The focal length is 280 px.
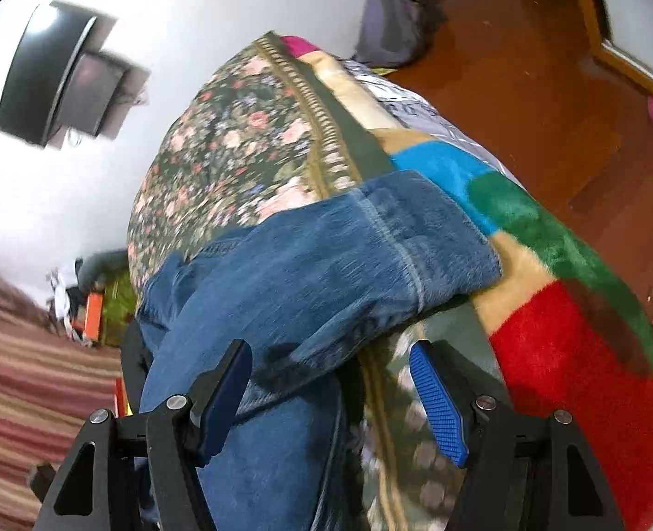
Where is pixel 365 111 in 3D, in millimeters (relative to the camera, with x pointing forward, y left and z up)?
(357, -55, 216)

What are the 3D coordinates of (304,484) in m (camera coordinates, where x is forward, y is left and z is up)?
(0.092, 0.009, -0.090)

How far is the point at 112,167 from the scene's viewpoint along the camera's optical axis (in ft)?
3.850

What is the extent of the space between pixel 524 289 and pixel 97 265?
1986 mm

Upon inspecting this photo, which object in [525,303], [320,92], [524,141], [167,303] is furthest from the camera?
[524,141]

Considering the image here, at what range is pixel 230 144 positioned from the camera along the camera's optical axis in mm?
557

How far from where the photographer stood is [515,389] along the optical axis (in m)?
0.085

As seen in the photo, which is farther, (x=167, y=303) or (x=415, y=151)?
(x=167, y=303)

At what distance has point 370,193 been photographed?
5.93 inches

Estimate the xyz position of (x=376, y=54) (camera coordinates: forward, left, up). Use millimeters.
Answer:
(973, -213, 913)

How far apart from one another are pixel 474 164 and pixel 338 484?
0.219m

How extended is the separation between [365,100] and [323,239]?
1.151ft

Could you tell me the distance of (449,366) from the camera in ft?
0.284

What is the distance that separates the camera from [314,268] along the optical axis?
13.4 centimetres

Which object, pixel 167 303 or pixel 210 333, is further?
pixel 167 303

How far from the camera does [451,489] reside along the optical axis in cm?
7.7

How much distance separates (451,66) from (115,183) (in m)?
1.758

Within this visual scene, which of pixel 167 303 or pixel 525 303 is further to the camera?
pixel 167 303

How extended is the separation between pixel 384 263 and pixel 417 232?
0.023m

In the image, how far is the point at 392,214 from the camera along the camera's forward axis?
0.452 ft

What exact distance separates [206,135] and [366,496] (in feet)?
2.205

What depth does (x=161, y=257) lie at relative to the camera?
0.435 meters

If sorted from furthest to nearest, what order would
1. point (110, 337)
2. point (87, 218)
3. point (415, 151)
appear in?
point (110, 337) → point (87, 218) → point (415, 151)
